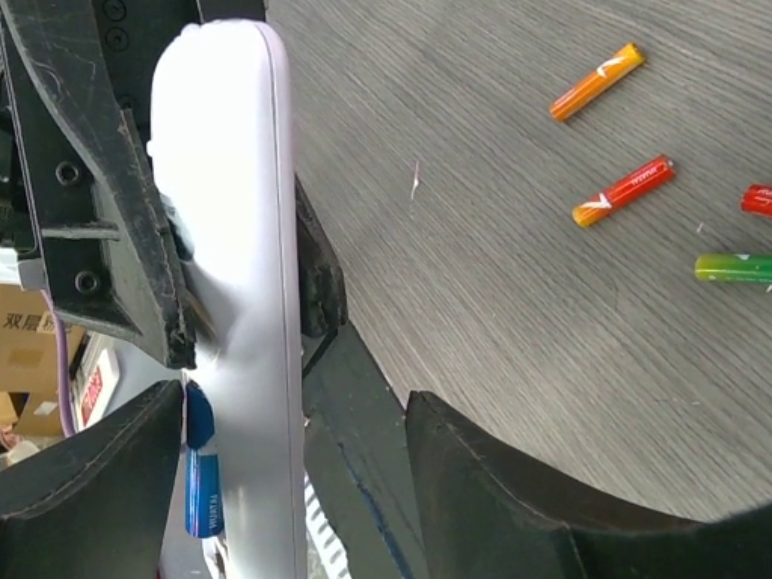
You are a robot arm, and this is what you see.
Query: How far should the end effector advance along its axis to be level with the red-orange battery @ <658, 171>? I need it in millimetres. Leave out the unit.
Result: 120
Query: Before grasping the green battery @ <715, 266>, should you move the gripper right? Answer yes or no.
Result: yes
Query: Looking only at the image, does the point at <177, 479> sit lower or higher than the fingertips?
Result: lower
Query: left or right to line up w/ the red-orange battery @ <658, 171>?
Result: right
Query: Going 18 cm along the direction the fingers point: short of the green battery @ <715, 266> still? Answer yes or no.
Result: no
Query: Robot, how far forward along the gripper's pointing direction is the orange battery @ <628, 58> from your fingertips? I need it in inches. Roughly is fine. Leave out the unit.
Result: 7
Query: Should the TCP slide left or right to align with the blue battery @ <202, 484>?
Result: left
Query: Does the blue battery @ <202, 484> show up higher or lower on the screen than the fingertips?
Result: lower
